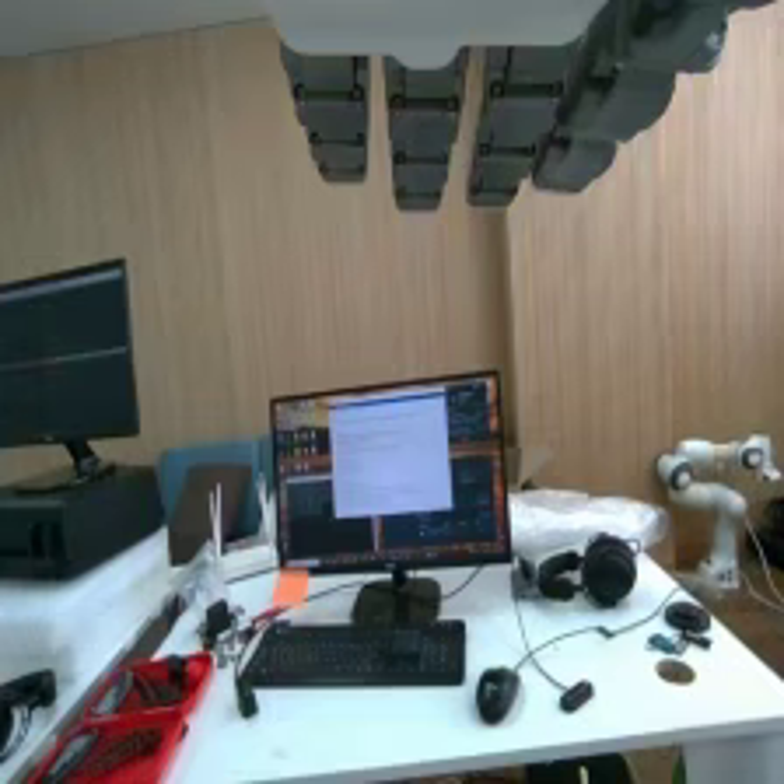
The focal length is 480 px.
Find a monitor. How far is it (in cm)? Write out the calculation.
Pixel: (397, 481)
Edges: (278, 499), (505, 485)
Size in the image = √((505 - 278)² + (499 - 485)²) = 227 px
True size ≈ 52.9 cm
Depth = focal length · true size / size in the image = 480 · 52.9 / 227 = 111.9 cm
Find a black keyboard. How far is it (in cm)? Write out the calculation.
Pixel: (435, 656)
Edges: (257, 652), (463, 652)
Size in the image = 463 - 257 = 206 px
True size ≈ 43.1 cm
Depth = focal length · true size / size in the image = 480 · 43.1 / 206 = 100.4 cm
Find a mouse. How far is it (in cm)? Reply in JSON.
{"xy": [495, 691], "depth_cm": 78.7}
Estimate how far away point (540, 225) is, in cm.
241.5
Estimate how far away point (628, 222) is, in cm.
245.6
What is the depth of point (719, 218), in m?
2.520
